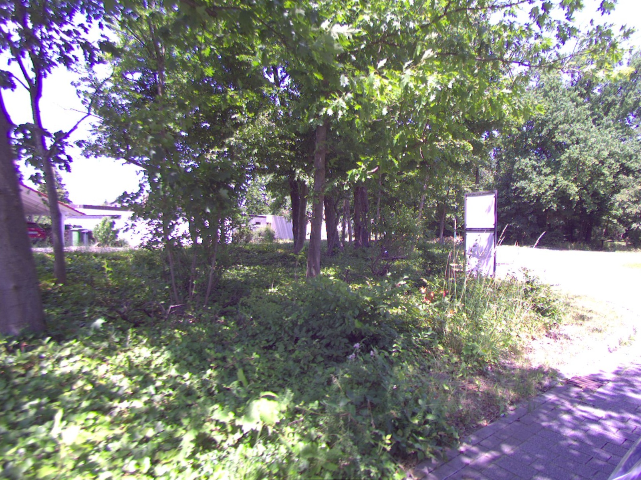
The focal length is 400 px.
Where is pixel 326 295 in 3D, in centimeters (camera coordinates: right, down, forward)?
(11, 88, 662)

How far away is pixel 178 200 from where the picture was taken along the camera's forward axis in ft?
18.0

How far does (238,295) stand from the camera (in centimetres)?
646

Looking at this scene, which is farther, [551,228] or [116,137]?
[551,228]

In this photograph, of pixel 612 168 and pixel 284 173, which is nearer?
pixel 284 173

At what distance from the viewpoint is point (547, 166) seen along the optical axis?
3533 cm

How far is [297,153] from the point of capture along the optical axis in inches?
450

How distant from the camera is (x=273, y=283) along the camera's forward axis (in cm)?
863

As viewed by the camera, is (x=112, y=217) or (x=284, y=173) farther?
(x=284, y=173)

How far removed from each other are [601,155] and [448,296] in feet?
118

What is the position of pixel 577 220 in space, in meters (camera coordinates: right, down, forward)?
(28.42, -2.11, 42.69)

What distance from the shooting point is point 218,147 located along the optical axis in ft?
36.3

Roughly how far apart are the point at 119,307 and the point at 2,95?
3.30 meters

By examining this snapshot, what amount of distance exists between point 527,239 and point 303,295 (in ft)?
131

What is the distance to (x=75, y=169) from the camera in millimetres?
8881

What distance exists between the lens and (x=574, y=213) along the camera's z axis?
4317cm

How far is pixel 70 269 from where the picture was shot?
8.89 m

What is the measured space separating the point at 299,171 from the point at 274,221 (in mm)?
29848

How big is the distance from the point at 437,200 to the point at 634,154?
820 inches

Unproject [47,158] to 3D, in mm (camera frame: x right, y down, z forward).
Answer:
(-5473, -1582, 8261)

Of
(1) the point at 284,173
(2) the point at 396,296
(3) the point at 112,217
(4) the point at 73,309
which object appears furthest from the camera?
(1) the point at 284,173

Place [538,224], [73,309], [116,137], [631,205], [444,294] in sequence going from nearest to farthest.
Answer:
[73,309] → [444,294] → [116,137] → [631,205] → [538,224]

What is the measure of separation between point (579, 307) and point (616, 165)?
3197cm
